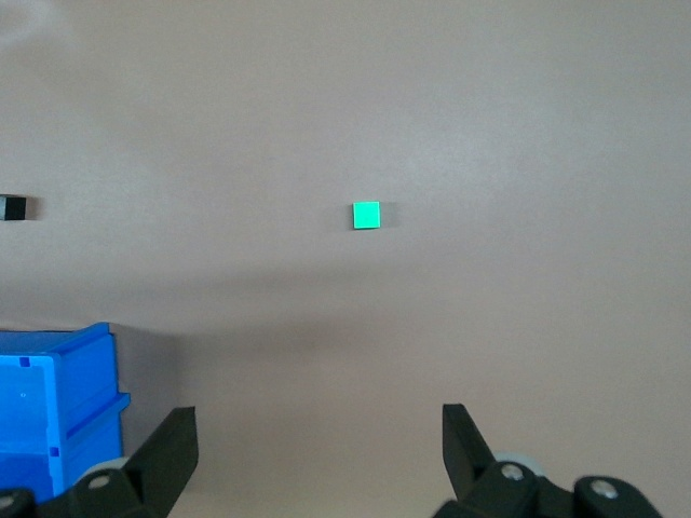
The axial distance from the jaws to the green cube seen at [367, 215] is 41.7 centimetres.
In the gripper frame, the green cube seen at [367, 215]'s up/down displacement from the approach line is 7.4 centimetres up.
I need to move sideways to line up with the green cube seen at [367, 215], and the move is 4.1 centimetres to the right.
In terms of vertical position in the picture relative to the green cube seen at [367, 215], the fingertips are further down.
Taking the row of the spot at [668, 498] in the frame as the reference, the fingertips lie above it.
